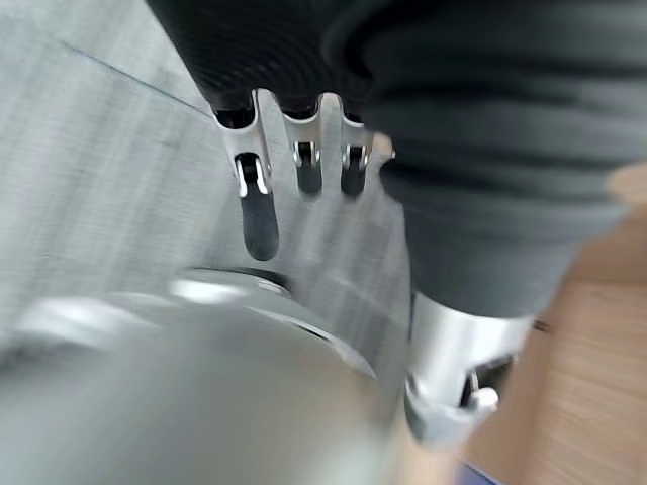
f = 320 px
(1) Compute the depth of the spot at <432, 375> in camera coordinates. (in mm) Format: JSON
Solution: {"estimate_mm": 103}
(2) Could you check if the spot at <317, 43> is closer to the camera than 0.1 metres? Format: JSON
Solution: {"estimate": true}
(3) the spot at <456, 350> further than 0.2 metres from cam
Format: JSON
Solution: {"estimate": false}
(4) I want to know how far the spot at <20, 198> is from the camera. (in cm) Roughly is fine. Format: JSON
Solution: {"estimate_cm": 51}
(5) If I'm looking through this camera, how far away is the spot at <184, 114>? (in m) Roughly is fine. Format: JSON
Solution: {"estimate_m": 0.59}
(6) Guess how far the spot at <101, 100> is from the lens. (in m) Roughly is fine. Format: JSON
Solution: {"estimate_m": 0.55}
